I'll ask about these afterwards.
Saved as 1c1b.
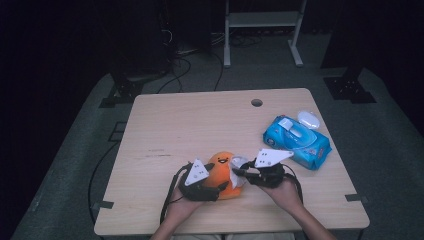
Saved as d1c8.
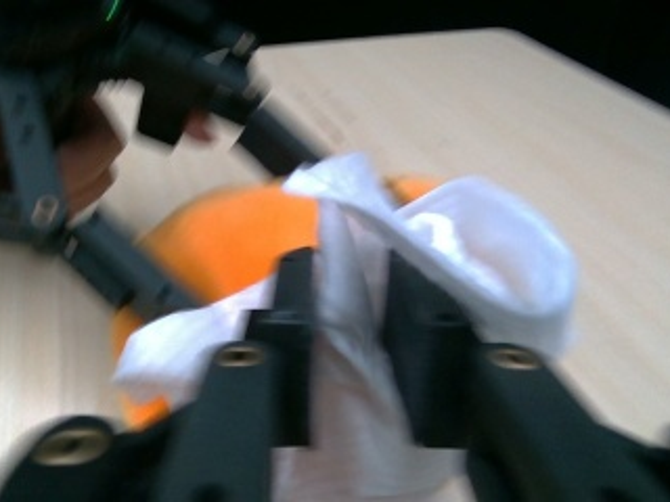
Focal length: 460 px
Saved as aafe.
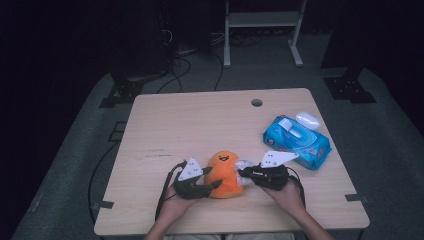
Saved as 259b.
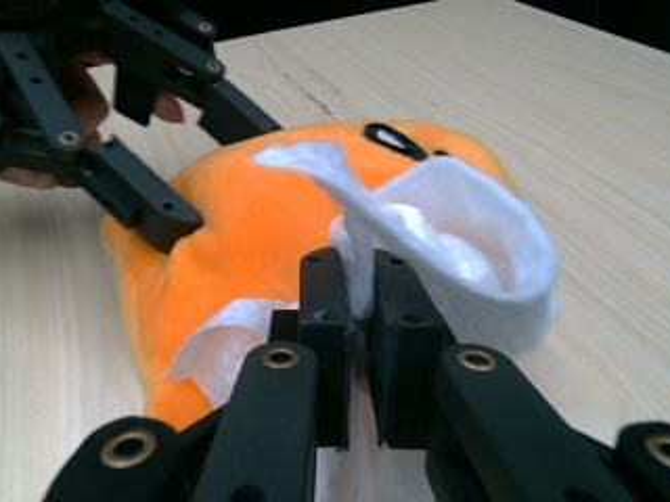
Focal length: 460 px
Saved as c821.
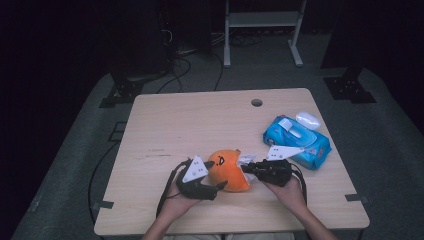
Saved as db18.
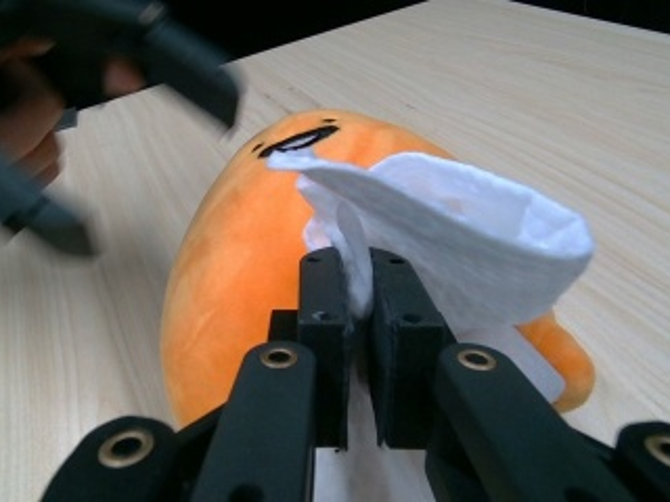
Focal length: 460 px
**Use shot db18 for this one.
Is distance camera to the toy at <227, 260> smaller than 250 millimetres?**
yep

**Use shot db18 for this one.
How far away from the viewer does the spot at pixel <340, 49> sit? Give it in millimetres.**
495

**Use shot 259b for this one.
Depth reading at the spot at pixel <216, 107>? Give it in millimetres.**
177

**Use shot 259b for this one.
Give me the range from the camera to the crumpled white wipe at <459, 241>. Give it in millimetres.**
102

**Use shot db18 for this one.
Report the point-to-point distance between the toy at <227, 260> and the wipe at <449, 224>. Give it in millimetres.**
50

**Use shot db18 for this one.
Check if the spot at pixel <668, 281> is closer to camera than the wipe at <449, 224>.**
nope

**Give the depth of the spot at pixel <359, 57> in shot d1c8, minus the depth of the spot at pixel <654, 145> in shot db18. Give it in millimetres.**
184

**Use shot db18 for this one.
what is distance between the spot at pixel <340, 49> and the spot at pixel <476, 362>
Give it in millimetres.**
487

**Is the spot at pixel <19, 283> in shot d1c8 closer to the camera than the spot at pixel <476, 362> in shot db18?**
nope

